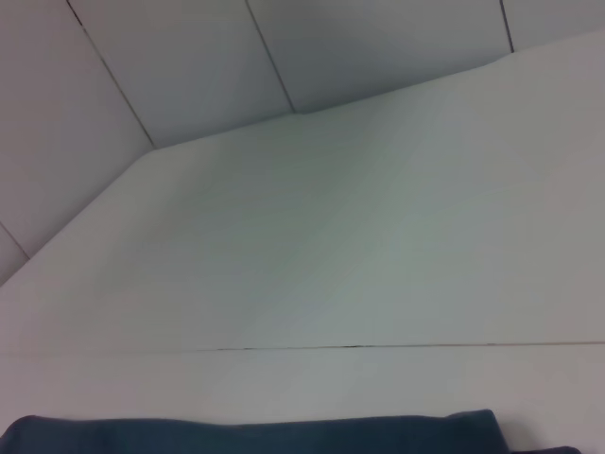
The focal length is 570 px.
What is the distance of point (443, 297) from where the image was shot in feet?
1.587

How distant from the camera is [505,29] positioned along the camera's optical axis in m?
0.847

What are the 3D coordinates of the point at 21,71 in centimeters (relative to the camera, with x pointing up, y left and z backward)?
(27.6, 50.2, -101.3)

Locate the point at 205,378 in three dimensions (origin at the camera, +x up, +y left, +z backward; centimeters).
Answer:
(-13.7, 9.4, -52.7)

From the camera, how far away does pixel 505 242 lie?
511 millimetres

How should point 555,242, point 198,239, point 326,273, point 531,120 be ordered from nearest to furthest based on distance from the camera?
point 555,242 → point 326,273 → point 531,120 → point 198,239

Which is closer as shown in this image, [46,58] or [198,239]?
[198,239]

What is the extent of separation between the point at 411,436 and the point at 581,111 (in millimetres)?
447

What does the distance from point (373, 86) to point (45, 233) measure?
2.098 feet

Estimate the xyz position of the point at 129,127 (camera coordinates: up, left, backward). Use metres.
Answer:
(0.212, 0.373, -1.200)

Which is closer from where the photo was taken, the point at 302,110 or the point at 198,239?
the point at 198,239

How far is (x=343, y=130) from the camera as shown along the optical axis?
2.914 ft

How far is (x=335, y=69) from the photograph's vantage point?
38.45 inches

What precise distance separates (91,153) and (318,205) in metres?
0.609

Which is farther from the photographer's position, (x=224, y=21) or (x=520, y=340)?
(x=224, y=21)

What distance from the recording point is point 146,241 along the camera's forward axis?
85.1 centimetres

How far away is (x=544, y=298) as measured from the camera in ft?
1.436

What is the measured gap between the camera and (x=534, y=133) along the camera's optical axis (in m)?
0.646

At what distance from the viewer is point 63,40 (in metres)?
1.080

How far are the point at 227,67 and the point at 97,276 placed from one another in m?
0.455

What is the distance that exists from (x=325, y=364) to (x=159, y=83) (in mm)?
824

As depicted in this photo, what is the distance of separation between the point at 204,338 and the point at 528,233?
0.326 metres

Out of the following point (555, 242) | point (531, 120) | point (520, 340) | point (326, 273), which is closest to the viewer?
point (520, 340)
